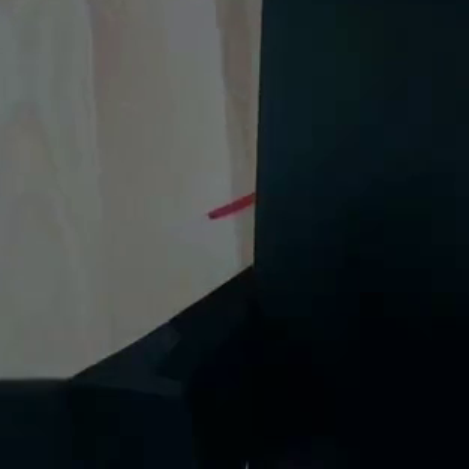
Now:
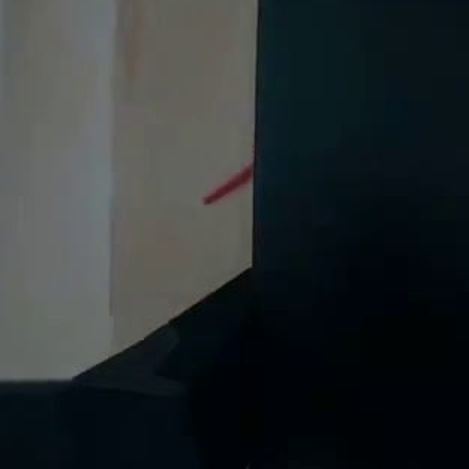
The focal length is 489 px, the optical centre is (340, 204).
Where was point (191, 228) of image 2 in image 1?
hidden
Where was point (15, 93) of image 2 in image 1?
[111, 145]
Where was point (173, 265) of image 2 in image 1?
hidden
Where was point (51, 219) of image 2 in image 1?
[167, 278]
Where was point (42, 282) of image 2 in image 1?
hidden
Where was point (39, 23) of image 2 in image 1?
[129, 68]
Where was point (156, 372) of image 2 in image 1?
on the gripper
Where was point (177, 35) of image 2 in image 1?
hidden
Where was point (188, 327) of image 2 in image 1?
on the gripper
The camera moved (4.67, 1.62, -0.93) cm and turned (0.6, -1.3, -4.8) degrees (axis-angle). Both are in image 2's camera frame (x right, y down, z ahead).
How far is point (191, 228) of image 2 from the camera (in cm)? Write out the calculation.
Same point in image 1: hidden, so can't triangulate
Depth by eye ~ 16.3 cm
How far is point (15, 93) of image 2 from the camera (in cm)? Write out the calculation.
Same point in image 1: (111, 145)
Lens distortion: small
Without the rotation = (111, 145) rotated by (-0.6, 1.3, 4.8) degrees = (130, 132)
Parallax in x = 130 - 15 = 115 px
Pixels from centre = 130 - 340 = -210 px
Depth = (focal length * move right - pixels from centre * move ahead) / parallax = (489 * 4.67 - (-210) * (-0.93)) / 115 = (2283.63 - 195.3) / 115 = 2088.33 / 115 = 18.2 cm
